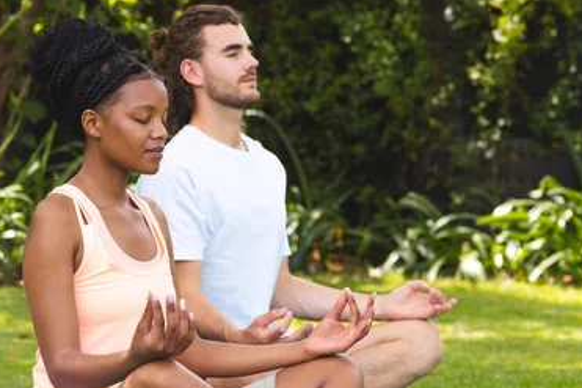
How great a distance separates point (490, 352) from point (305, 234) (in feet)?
9.01

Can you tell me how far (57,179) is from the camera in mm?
8590

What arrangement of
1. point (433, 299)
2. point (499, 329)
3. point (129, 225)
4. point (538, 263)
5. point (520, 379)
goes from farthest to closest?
point (538, 263), point (499, 329), point (520, 379), point (433, 299), point (129, 225)

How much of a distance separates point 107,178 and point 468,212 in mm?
6532

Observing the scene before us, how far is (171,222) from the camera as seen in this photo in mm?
4218

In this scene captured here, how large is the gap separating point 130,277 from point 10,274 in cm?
504

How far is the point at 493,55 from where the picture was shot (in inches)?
379

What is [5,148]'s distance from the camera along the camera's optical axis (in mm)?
8906

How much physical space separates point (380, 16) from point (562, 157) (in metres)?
1.53

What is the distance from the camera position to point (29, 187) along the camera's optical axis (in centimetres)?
880

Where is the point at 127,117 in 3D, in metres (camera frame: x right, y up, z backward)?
(-0.39, 0.18, -3.40)

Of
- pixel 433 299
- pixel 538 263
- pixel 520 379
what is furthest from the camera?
pixel 538 263

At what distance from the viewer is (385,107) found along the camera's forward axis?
9.82 m

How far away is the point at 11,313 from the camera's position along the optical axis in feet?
23.6

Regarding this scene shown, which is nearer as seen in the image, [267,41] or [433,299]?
[433,299]

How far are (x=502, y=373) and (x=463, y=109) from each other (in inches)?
160

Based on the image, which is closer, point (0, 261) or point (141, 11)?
point (0, 261)

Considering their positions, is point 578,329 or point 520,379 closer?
point 520,379

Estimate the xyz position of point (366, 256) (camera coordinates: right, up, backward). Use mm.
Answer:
(509, -424, -9741)

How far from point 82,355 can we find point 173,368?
0.68 ft

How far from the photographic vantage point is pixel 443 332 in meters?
7.22

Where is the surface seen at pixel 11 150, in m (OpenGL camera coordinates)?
(-1.80, 0.28, -9.26)

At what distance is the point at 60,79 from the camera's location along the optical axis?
11.3 ft
